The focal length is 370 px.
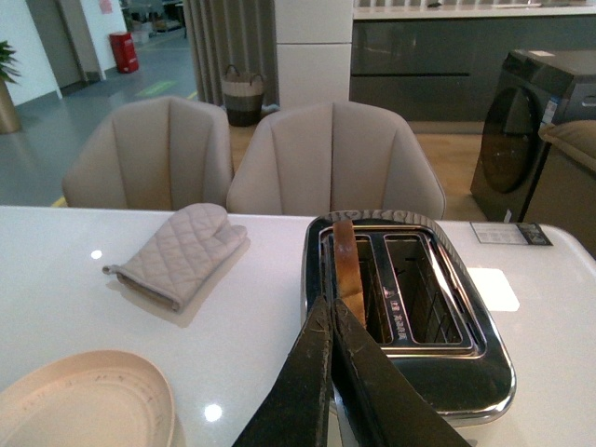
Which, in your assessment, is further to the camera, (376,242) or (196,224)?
(196,224)

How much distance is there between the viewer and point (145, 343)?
0.52 meters

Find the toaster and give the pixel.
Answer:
(406,316)

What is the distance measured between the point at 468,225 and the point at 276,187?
440mm

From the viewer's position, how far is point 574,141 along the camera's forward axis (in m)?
1.37

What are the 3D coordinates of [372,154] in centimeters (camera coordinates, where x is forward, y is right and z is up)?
(90.1, 18.0, 17.9)

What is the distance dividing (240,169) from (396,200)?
38.0cm

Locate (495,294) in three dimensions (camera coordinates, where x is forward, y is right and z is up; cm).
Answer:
(59.6, 32.0, -10.9)

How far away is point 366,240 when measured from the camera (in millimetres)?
403

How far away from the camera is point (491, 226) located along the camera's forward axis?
750 millimetres

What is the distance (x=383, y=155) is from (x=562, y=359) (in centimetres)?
56.0

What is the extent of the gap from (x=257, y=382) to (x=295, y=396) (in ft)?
1.44

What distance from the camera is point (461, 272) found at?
351 millimetres

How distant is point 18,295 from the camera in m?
0.60

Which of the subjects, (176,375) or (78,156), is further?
(78,156)

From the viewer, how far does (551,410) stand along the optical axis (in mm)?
433

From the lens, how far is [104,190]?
989 millimetres

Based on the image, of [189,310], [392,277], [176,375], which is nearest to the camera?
[392,277]
